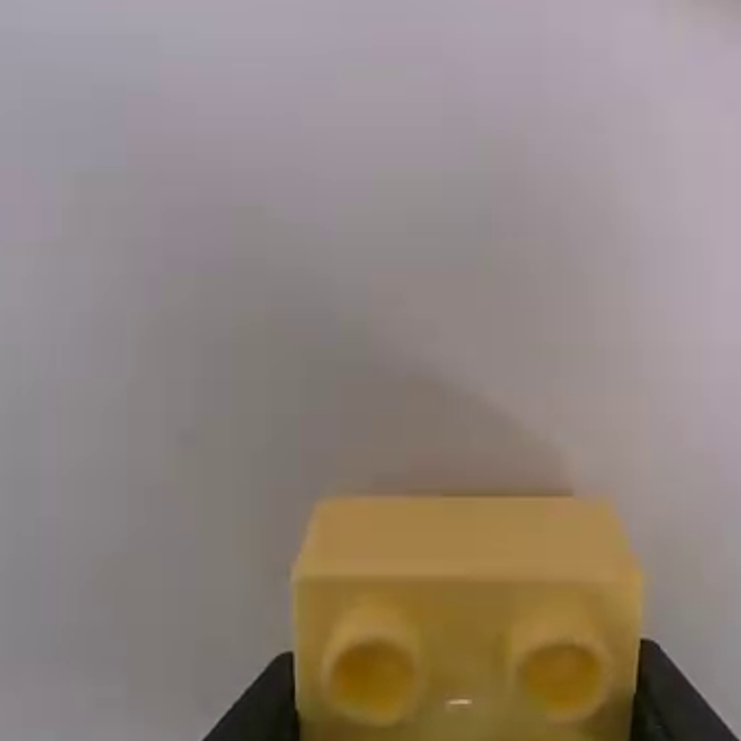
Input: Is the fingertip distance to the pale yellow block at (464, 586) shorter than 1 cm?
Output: no
